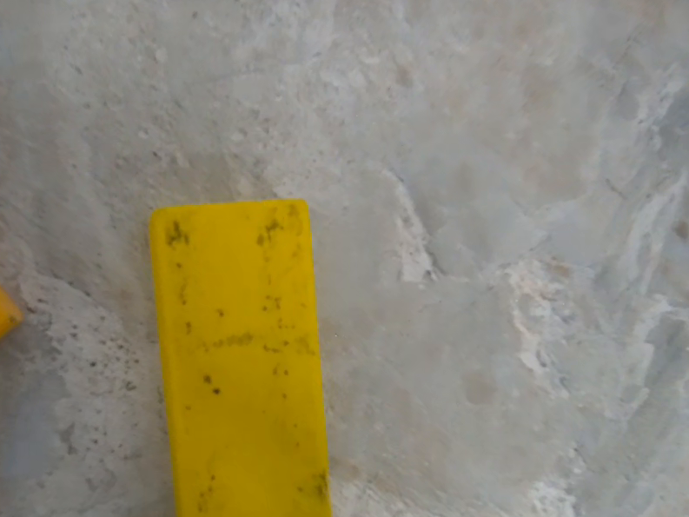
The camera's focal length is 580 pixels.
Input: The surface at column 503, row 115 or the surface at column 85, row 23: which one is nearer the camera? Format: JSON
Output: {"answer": "surface at column 85, row 23"}
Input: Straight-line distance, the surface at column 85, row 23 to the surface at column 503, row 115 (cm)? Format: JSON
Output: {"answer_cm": 9.5}
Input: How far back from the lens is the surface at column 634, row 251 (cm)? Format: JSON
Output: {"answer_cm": 16.5}
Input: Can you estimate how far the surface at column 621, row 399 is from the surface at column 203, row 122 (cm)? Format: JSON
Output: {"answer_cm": 12.4}
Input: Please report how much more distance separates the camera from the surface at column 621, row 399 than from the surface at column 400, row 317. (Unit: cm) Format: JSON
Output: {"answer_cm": 2.6}
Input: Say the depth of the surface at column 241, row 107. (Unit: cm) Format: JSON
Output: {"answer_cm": 12.2}
